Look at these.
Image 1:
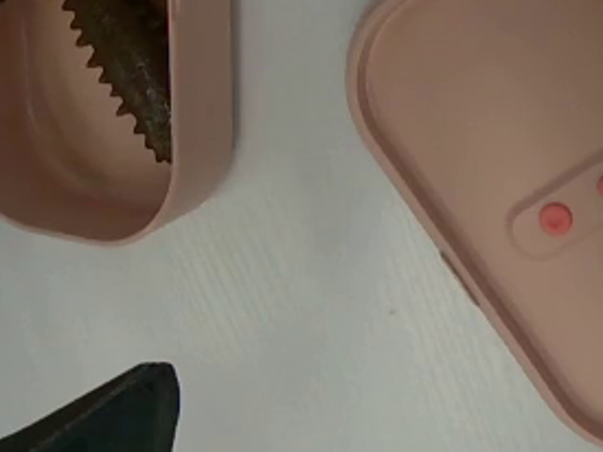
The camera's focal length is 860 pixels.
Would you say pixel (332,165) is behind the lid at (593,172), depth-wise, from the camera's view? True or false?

True

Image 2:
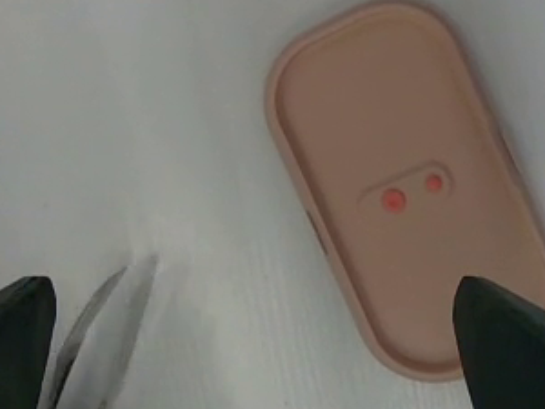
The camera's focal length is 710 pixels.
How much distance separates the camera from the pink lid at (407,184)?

That's 35.1 centimeters.

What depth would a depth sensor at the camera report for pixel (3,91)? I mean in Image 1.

35.5 centimeters from the camera.

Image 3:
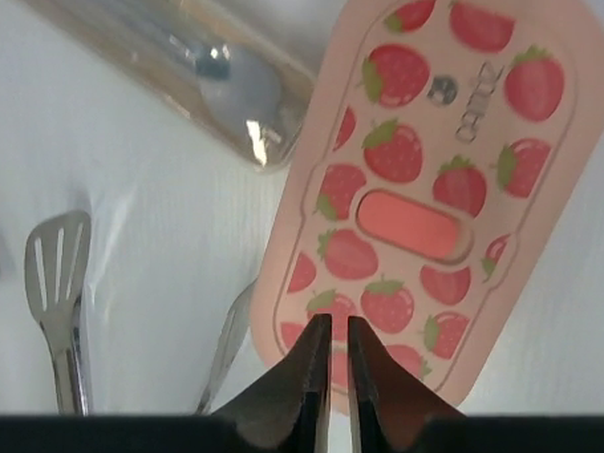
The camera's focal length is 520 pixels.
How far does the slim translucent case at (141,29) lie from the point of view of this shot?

Its depth is about 25.0 centimeters.

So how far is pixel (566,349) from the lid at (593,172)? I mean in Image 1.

Roughly 6.4 centimeters in a straight line.

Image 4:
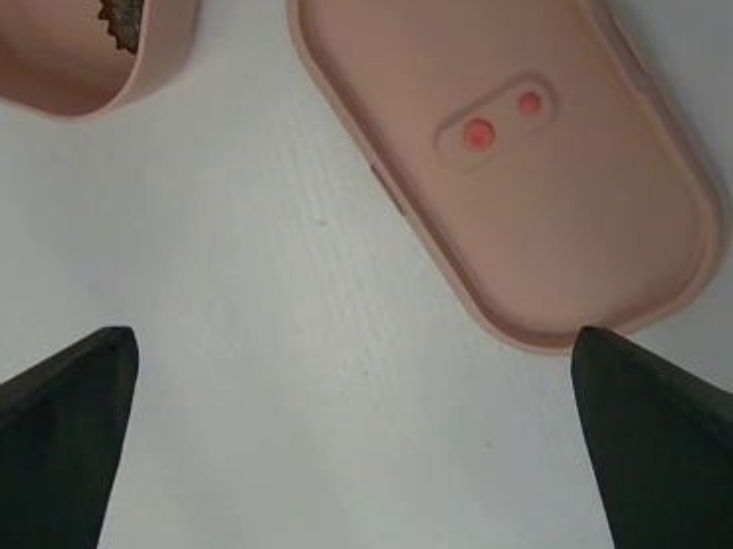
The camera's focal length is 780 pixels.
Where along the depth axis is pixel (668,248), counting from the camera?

Its depth is about 27.8 centimeters.

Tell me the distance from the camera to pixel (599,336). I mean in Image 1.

Depth: 28.3 centimeters.

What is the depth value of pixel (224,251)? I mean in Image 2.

Around 37.6 centimeters.

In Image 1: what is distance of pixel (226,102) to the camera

About 31.8 centimeters from the camera.

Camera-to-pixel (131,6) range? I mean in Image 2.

It's 37.3 centimeters away.

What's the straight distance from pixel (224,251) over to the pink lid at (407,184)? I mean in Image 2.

10.1 centimeters

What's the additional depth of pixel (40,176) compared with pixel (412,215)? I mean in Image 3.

Looks like 9.9 centimeters.

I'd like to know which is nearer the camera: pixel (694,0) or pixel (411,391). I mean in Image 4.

Pixel (694,0) is in front.

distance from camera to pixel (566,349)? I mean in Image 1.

Looks like 28.9 centimeters.

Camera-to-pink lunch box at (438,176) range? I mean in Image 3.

Depth: 19.2 centimeters.

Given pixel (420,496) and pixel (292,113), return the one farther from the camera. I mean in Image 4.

Farther: pixel (420,496)

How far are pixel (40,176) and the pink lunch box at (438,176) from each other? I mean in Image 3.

Close to 22.1 centimeters.

